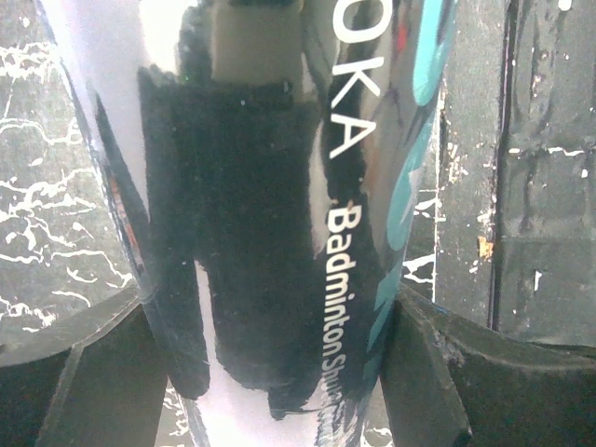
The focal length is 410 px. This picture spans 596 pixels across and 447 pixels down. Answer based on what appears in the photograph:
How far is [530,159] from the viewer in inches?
9.21

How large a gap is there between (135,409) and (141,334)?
1.8 cm

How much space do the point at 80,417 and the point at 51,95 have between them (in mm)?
294

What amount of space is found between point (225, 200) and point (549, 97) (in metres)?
0.233

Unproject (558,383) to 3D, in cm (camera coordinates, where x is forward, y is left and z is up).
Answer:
(4.8, -3.1, -1.9)

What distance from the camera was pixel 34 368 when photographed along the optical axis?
0.059 m

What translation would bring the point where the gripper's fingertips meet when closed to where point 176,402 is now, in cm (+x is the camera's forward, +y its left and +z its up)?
(15.3, 8.4, -11.8)

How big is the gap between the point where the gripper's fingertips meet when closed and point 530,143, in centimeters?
17.5

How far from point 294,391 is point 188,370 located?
25 mm

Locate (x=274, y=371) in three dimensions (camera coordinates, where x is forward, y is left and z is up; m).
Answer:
(0.086, 0.005, -0.032)

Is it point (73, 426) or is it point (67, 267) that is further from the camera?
point (67, 267)

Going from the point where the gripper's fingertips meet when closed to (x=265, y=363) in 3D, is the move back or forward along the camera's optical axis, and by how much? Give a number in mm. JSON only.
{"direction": "back", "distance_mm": 65}

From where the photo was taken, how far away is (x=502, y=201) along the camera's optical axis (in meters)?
0.241

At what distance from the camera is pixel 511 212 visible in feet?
0.789

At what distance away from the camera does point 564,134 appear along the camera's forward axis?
0.747 feet

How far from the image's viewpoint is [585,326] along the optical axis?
9.26 inches

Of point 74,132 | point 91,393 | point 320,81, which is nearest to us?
point 320,81

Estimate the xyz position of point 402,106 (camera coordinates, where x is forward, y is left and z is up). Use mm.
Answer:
(62, -16, 18)

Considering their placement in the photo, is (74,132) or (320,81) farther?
(74,132)

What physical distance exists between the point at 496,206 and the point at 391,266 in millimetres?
187

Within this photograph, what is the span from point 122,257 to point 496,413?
0.284 metres

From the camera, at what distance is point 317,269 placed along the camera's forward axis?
2.84 inches

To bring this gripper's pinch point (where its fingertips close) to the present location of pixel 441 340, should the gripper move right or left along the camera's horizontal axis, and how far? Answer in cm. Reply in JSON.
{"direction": "right", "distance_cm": 3.9}

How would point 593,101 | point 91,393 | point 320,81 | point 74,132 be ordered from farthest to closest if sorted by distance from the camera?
point 74,132 > point 593,101 > point 91,393 > point 320,81

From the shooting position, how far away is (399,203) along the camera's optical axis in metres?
0.074

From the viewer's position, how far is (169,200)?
2.49 inches

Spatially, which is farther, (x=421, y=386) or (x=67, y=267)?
(x=67, y=267)
